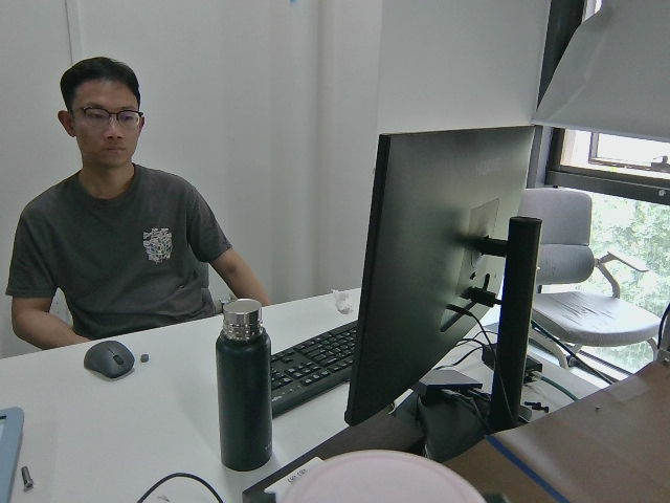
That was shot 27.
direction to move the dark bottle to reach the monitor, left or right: right
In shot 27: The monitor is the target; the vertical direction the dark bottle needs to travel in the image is up.
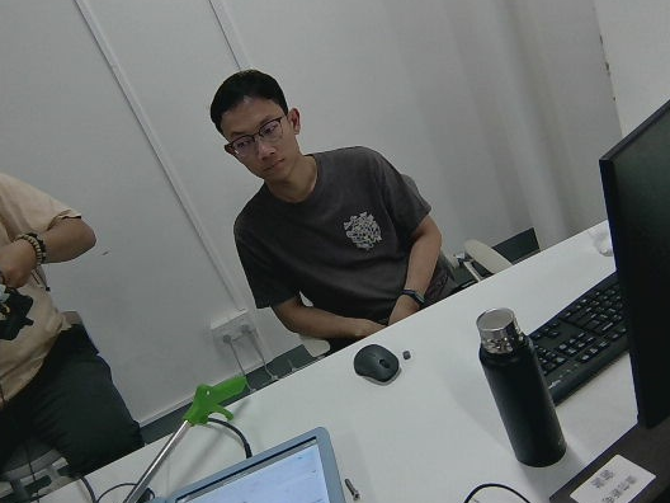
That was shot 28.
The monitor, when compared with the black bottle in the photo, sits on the right.
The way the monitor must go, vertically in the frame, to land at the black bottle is down.
